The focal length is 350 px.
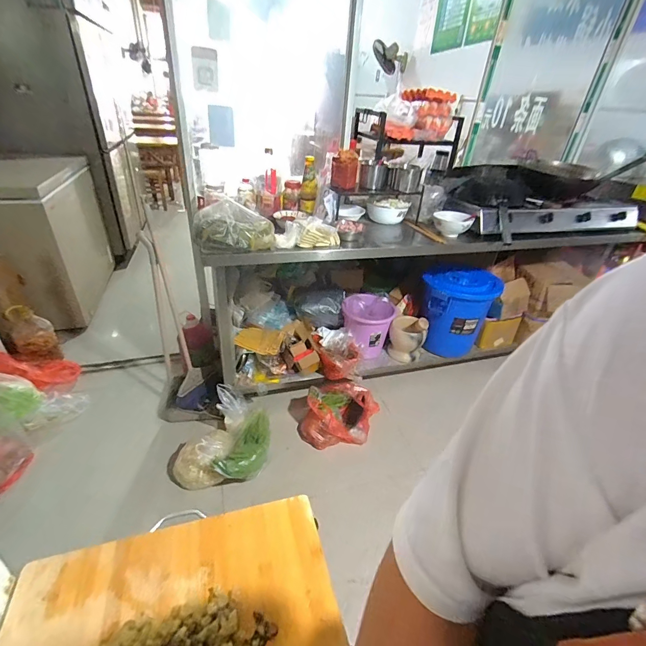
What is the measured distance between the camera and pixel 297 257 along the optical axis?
1281 mm

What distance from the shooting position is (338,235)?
134.4 centimetres

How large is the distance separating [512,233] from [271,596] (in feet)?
5.23

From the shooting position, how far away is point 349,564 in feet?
3.77

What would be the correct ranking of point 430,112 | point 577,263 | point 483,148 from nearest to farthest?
point 430,112
point 577,263
point 483,148

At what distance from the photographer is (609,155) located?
6.970ft

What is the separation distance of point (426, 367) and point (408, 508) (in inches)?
67.44

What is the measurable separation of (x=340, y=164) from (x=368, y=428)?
3.656ft

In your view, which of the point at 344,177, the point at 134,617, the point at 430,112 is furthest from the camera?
the point at 430,112

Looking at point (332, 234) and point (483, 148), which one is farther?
point (483, 148)

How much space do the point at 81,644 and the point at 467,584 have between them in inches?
17.97

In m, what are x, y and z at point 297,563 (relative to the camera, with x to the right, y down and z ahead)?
(-0.035, 0.332, 0.487)

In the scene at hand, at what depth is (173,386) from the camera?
1.68 metres

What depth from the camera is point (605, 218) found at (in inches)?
65.01

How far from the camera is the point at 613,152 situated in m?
2.12

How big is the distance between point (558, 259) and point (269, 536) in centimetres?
194.4

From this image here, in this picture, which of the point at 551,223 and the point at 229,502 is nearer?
the point at 229,502

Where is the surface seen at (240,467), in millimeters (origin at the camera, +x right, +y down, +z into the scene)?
(-294, 516, 1259)

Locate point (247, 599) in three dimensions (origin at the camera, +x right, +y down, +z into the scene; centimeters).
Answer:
(-9.6, 35.2, 44.9)

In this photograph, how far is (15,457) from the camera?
1319 millimetres

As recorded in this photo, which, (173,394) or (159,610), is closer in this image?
(159,610)

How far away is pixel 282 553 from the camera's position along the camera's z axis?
494mm

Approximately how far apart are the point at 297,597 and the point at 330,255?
103.5cm
